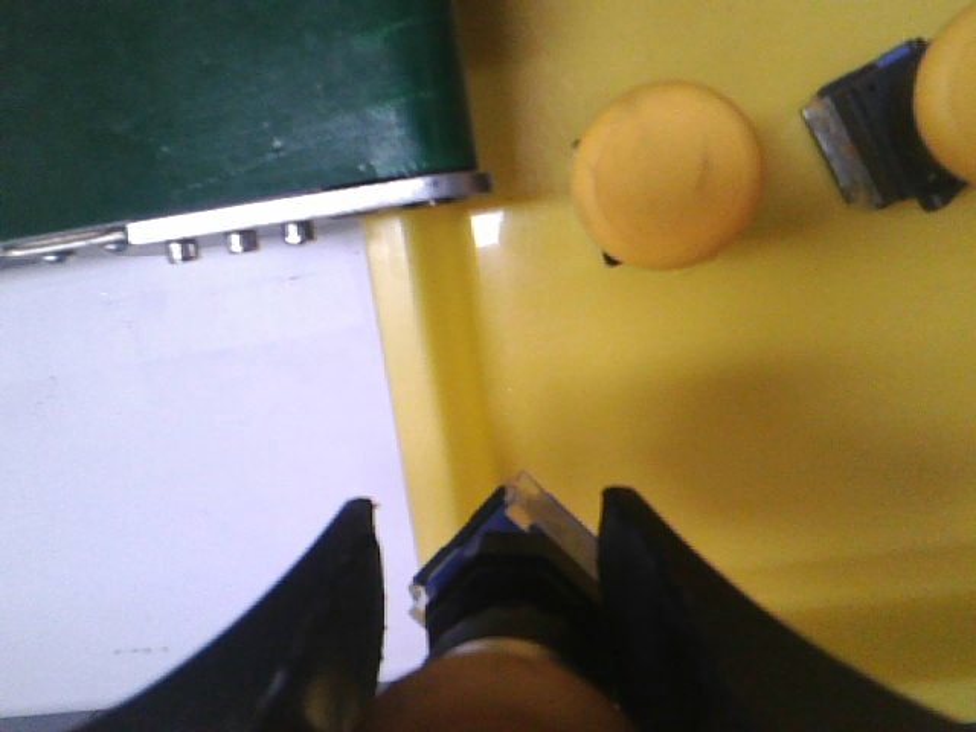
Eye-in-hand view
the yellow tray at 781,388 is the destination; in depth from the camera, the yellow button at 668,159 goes farther
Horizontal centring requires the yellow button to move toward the left.
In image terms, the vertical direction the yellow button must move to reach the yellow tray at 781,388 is down.
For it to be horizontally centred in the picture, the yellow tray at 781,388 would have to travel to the left.
